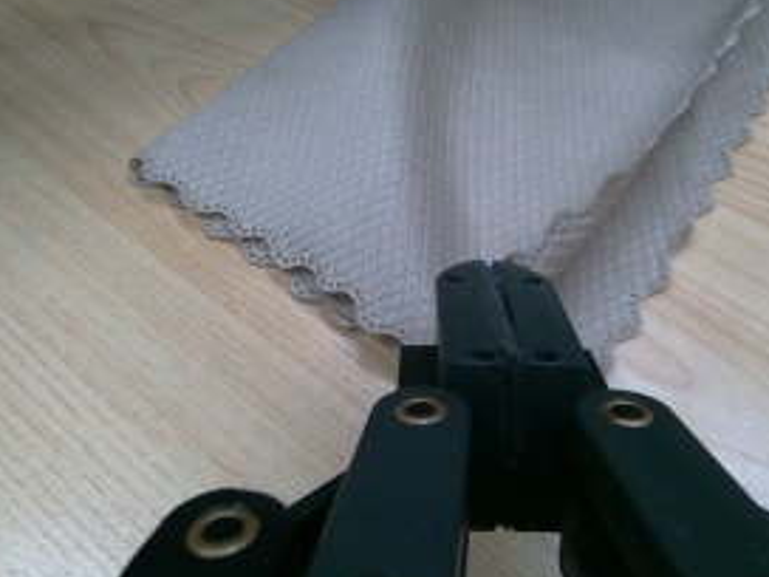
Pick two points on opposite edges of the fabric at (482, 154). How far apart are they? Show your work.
True span: about 14.9 cm
Opposite edges: (142, 154), (728, 154)
Span in pixels = 728 - 142 = 586 px
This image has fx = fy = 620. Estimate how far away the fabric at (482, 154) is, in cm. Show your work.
Depth = focal length * true span / span in pixels = 620 * 14.9 / 586 = 15.8 cm
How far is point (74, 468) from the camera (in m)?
0.114
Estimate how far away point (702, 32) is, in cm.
18.6
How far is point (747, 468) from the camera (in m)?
0.112
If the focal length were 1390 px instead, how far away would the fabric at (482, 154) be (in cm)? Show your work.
Depth = focal length * true span / span in pixels = 1390 * 14.9 / 586 = 35.3 cm
